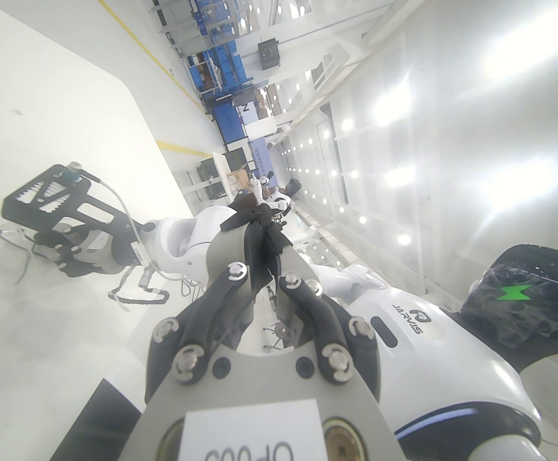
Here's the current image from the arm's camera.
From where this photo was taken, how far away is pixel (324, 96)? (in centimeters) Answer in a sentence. From the lens, pixel (324, 96) is about 600.4 centimeters away.
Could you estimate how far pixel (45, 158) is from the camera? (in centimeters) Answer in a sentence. The distance from the camera to pixel (45, 158) is 33.7 centimeters.
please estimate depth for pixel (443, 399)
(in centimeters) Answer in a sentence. The z-distance from the camera to pixel (443, 399) is 29.3 centimeters.
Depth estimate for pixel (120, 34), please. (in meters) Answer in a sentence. Pixel (120, 34) has a depth from the camera of 2.271 meters.
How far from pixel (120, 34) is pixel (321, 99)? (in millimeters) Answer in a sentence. The segment joining pixel (321, 99) and pixel (120, 34) has a length of 5441 millimeters.
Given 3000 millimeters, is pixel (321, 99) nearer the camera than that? No
